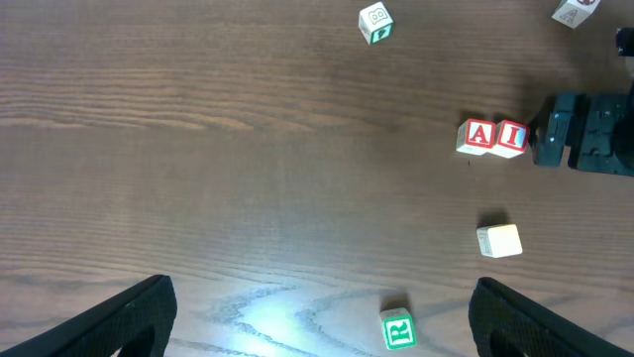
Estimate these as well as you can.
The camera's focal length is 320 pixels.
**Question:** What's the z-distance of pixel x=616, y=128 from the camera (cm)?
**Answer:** 26.0

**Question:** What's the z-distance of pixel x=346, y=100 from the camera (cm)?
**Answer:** 39.1

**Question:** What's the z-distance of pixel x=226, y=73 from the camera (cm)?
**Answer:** 40.7

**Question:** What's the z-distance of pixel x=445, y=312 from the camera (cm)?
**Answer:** 34.9

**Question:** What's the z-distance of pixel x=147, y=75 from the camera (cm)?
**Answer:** 41.3

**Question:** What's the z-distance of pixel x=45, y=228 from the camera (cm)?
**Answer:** 39.0

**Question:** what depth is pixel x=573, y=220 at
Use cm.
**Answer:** 35.5

